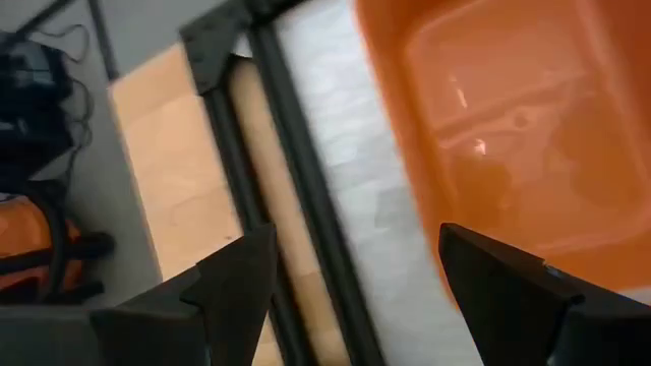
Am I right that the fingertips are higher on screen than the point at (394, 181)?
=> no
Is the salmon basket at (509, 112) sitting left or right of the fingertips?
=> right
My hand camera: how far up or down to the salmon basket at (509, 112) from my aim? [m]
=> up by 0.027
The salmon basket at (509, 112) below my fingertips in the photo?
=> no
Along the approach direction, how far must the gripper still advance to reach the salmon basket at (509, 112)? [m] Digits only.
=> 0.127
